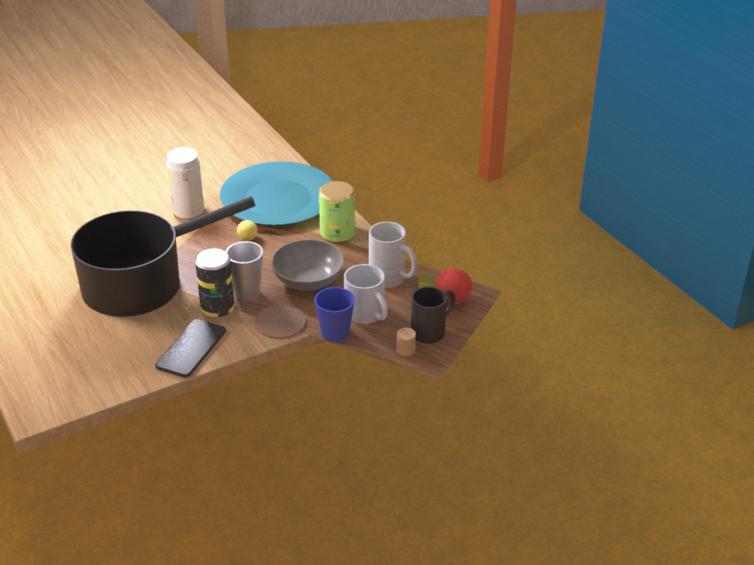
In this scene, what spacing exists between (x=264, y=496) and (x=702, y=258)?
4.787 ft

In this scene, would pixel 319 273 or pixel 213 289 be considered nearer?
pixel 213 289

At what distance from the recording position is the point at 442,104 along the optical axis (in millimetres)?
4410

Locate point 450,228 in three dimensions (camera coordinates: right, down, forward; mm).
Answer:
(238, -176, 3752)

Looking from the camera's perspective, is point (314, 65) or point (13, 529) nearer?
point (13, 529)

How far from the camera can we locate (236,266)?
220.4cm

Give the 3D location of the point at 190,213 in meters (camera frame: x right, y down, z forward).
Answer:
(-0.400, -0.148, 2.480)

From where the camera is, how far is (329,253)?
7.701ft

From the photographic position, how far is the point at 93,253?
2322mm

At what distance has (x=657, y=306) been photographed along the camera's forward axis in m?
3.44

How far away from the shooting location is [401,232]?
2.29 m

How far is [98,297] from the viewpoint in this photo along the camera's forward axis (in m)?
2.21

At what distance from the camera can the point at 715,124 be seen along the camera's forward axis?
314.8cm

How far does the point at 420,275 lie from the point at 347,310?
23.9 cm

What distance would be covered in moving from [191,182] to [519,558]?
1.15 metres

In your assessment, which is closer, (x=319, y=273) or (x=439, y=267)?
(x=319, y=273)

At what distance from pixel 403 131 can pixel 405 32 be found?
2.719 ft
